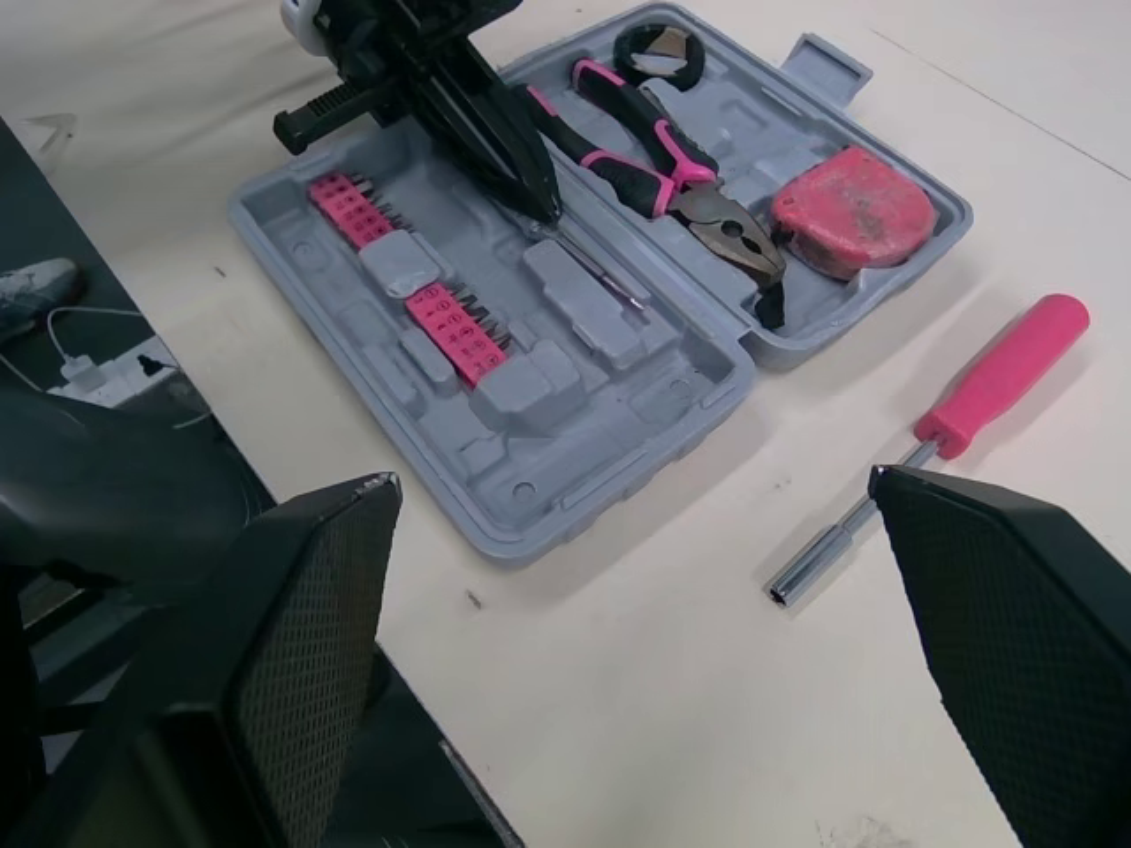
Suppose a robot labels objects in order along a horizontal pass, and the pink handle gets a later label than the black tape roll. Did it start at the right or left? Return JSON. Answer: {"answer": "left"}
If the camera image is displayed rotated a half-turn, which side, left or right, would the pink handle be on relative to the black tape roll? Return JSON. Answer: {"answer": "left"}
